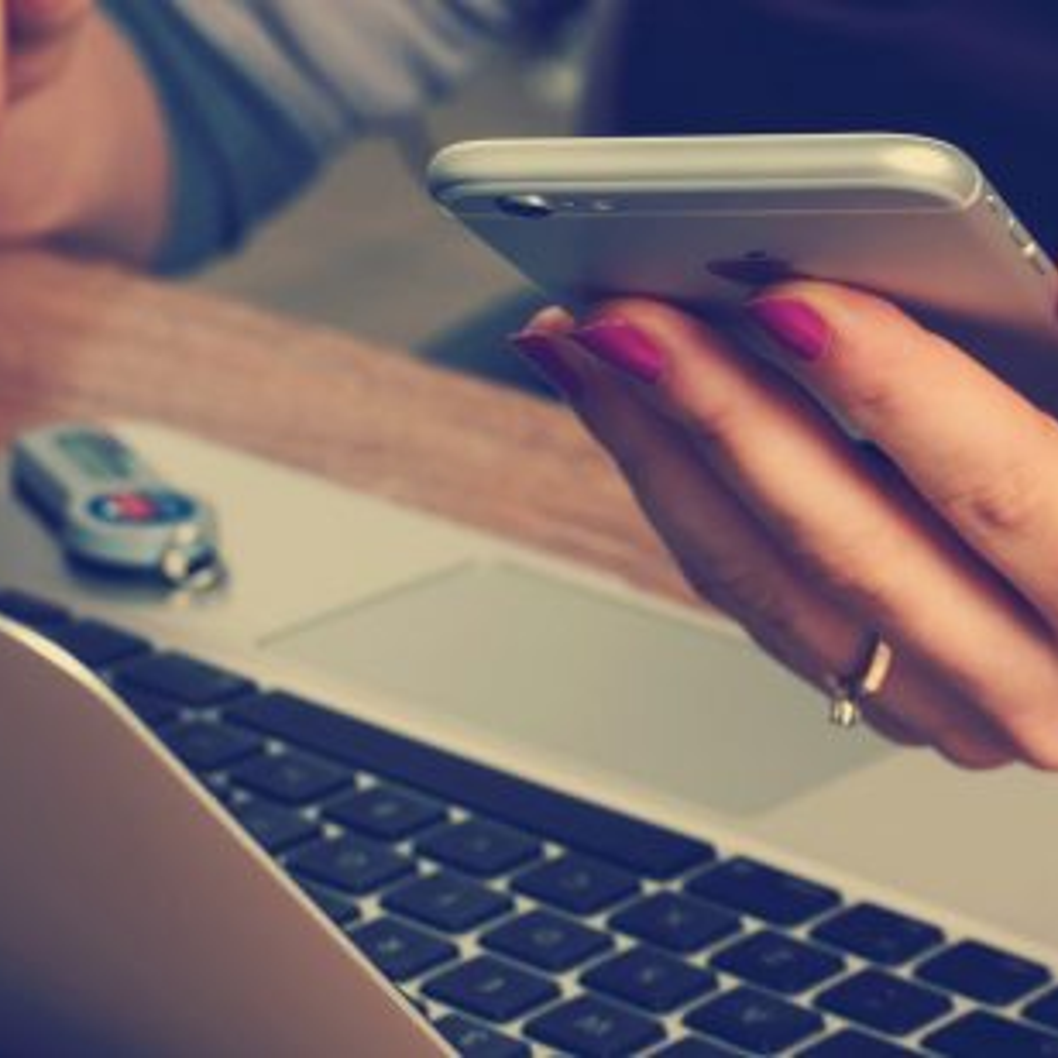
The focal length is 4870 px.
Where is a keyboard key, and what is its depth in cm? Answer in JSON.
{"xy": [479, 788], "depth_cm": 67.3}
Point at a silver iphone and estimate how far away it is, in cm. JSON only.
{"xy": [778, 231], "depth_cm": 57.5}
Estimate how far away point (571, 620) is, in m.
0.75
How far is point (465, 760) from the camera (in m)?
0.68
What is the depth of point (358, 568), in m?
0.76
